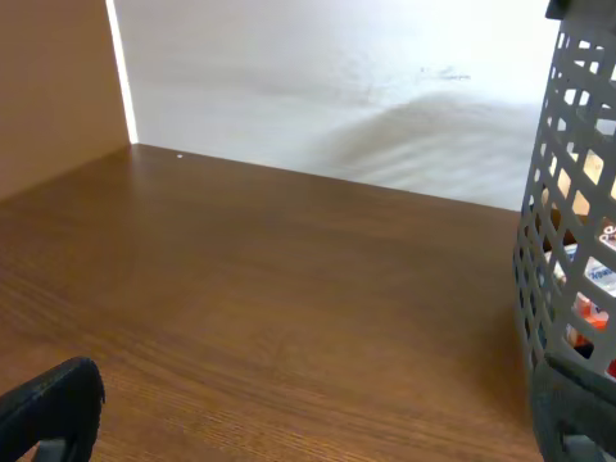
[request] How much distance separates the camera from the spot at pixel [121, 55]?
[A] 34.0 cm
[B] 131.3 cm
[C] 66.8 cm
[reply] C
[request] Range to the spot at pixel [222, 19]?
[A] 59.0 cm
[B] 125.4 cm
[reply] A
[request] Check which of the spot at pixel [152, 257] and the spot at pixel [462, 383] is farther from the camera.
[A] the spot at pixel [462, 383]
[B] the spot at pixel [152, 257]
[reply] B
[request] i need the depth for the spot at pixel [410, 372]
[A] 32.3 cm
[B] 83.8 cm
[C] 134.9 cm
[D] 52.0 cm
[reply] A
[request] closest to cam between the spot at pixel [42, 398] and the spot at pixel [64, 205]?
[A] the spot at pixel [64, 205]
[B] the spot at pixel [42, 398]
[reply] B
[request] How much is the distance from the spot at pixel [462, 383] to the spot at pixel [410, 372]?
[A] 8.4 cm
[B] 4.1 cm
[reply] B
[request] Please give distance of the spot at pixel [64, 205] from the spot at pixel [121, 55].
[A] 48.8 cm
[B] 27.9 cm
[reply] B
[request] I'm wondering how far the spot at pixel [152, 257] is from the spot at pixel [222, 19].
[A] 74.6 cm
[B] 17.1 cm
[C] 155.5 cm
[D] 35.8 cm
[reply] D
